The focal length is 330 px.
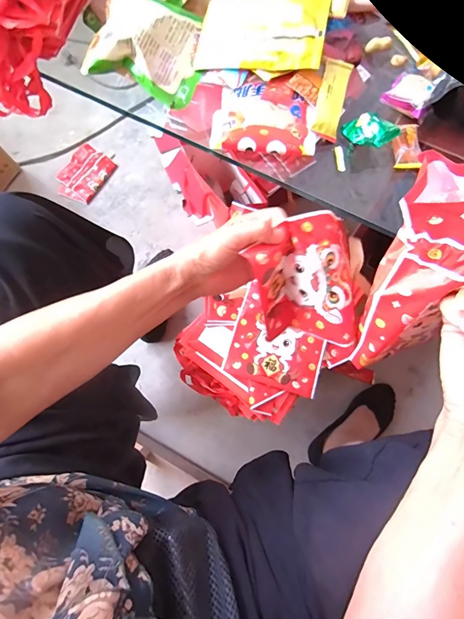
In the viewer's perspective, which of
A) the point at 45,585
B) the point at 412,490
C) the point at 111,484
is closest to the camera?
the point at 45,585

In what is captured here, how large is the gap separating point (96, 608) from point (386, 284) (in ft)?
1.02

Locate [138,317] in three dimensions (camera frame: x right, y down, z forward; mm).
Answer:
(-92, 8, 330)

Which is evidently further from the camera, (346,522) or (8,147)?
(8,147)

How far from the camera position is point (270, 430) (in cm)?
77.2

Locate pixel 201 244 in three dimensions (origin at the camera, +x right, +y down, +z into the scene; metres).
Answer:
(-0.031, -0.066, 0.339)

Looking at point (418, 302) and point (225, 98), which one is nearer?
point (418, 302)

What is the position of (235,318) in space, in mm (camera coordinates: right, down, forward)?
(6, 15, 559)

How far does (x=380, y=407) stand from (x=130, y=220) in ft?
2.57

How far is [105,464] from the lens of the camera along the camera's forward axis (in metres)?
0.41

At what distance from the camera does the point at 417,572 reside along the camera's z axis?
0.753 ft

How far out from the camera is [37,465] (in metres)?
0.36

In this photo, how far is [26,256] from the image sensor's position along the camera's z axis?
1.202 feet

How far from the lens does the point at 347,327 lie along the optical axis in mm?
376

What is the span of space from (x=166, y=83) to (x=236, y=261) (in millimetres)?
252

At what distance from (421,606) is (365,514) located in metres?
0.09

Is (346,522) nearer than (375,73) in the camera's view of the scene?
Yes

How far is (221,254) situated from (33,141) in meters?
1.01

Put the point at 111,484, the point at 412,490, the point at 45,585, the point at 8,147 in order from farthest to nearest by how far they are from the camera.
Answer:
1. the point at 8,147
2. the point at 111,484
3. the point at 412,490
4. the point at 45,585

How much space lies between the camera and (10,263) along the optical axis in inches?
13.97

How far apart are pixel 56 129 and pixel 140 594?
1.19m

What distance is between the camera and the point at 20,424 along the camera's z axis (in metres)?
0.30

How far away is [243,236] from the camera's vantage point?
32.3cm
